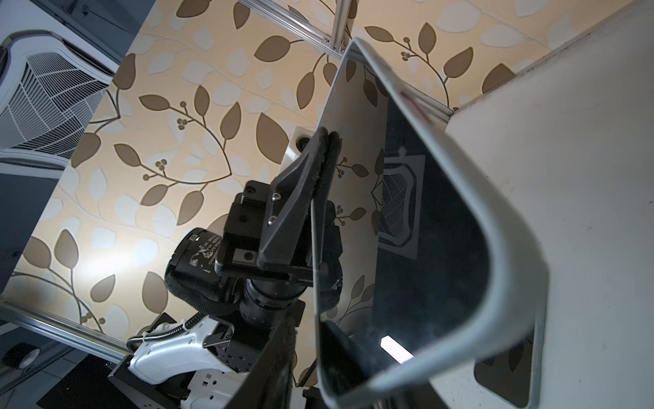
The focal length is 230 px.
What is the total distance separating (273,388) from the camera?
6.4 cm

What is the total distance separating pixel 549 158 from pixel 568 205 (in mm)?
86

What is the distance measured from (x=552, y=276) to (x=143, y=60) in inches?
40.36

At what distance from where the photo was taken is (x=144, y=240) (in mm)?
666

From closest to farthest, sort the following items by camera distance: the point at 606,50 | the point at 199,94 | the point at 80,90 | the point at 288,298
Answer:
the point at 288,298 < the point at 606,50 < the point at 199,94 < the point at 80,90

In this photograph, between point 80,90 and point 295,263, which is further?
point 80,90

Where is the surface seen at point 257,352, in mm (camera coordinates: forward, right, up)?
(219, -75, -138)

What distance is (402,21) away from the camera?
1.805ft

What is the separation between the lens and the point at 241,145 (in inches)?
27.74

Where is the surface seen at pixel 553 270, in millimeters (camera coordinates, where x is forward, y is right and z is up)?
(270, 257, -79)

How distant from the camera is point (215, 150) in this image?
0.694 metres

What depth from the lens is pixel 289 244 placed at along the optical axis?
14.2 cm

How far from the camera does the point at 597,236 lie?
24.5cm

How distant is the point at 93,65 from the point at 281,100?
194.0 centimetres

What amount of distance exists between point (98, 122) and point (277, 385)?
91.8 cm

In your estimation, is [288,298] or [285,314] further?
[285,314]

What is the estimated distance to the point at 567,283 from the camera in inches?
9.91

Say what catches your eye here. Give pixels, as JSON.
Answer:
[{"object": "phone", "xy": [417, 229]}]
